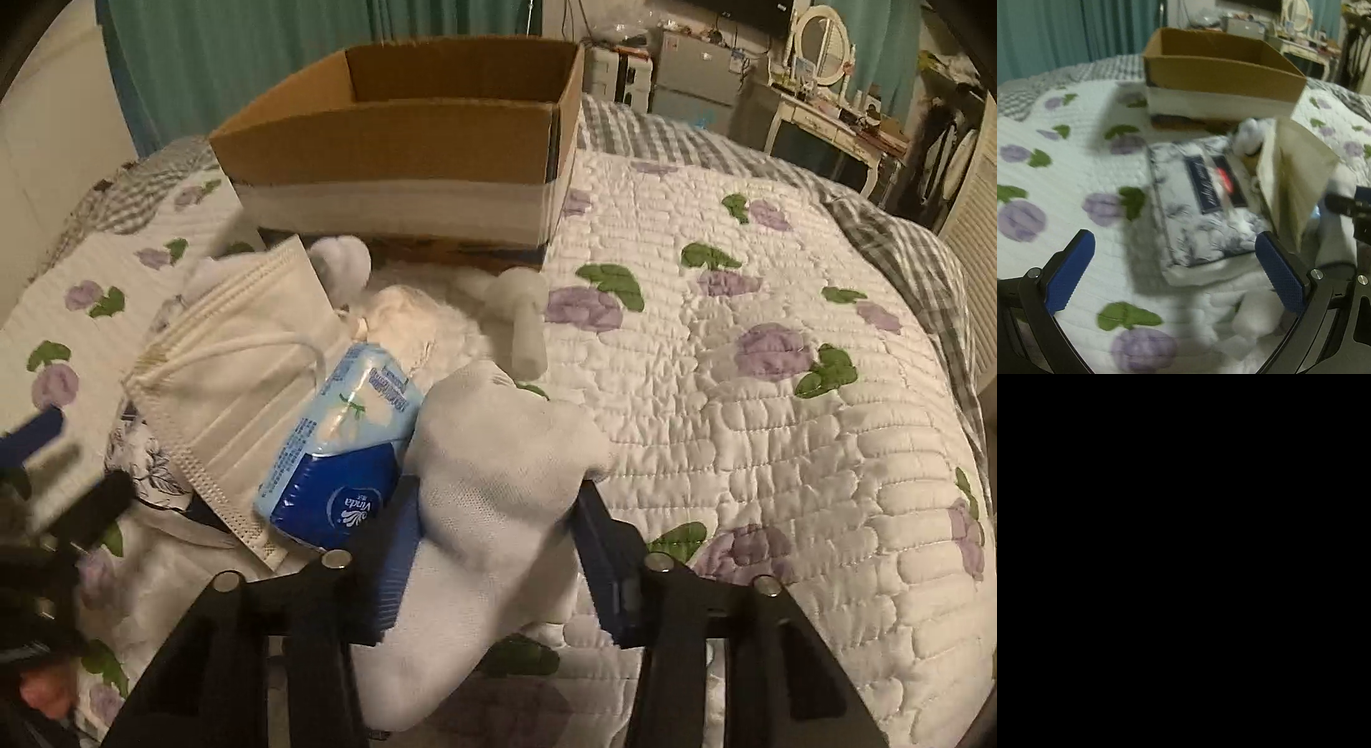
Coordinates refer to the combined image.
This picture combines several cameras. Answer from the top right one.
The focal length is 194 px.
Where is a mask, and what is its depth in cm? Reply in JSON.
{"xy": [1295, 170], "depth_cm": 13.7}
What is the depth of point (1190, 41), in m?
0.309
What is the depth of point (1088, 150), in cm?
25.7
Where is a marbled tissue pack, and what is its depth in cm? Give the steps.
Position in the image: (1204, 198)
Opposite edges: (1153, 208), (1253, 192)
Size in pixels = √((1253 − 1153)² + (208 − 192)²) = 101 px
Physical size ≈ 7.4 cm
Depth = focal length × physical size ÷ size in pixels = 194 × 7.4 ÷ 101 = 14.2 cm
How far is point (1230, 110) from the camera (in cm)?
24.1
